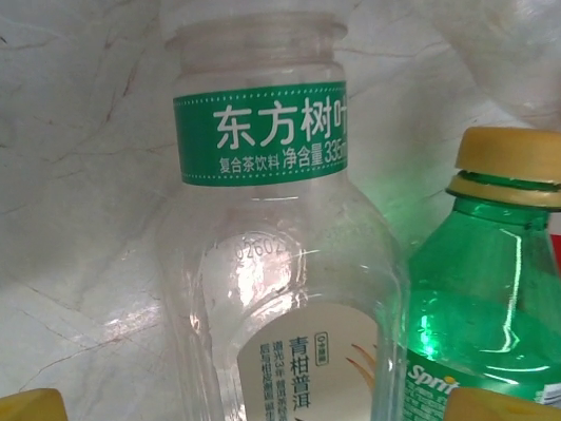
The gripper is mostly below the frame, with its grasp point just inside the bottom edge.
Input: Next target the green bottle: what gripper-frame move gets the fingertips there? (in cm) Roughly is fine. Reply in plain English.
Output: Shift 7 centimetres to the right, 1 centimetre up and 3 centimetres forward.
